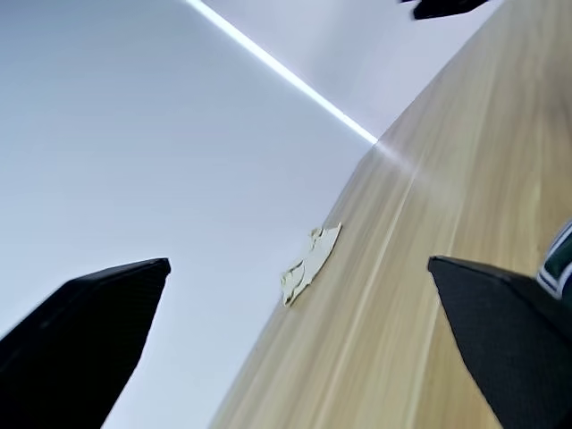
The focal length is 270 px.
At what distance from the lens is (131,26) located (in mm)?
789

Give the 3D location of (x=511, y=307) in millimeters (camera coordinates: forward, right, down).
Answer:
(61, 50, 17)

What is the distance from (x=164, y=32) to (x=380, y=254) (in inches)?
36.22

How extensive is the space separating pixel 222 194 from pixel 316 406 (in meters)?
0.558

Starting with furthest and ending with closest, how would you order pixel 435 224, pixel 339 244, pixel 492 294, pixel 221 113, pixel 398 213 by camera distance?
1. pixel 221 113
2. pixel 339 244
3. pixel 398 213
4. pixel 435 224
5. pixel 492 294

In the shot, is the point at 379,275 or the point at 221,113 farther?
the point at 221,113

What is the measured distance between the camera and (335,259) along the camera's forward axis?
1.811 ft

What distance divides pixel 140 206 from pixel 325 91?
2.243ft

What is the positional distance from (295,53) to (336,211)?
52.8 cm

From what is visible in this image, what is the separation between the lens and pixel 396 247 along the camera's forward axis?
35.6 cm

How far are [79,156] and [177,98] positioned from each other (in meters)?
0.299

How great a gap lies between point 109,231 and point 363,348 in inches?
22.48

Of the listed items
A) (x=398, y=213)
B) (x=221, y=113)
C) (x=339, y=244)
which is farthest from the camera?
(x=221, y=113)

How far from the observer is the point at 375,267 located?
37.1 centimetres

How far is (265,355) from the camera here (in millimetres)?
558

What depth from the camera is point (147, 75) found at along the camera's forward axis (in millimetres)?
752

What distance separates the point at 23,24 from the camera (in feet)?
2.223

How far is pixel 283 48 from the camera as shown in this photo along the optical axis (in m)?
0.870

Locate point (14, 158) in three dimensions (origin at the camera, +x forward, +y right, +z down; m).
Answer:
(0.567, -0.588, -0.157)

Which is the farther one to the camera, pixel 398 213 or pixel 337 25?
pixel 337 25

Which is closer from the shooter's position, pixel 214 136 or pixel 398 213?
pixel 398 213

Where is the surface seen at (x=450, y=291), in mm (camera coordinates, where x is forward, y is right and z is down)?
(85, 50, 19)

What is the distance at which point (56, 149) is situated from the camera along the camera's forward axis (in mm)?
597
